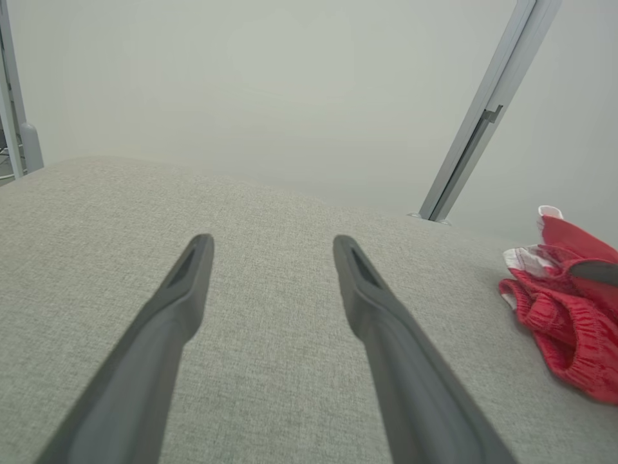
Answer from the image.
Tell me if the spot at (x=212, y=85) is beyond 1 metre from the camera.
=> No.
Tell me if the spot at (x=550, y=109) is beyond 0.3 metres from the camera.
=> Yes.
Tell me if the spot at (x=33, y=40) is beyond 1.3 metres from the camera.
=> No.
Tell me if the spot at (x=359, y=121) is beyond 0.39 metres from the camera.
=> Yes.
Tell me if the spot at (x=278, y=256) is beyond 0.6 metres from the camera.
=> No.
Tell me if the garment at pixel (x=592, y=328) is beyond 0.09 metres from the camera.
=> Yes.
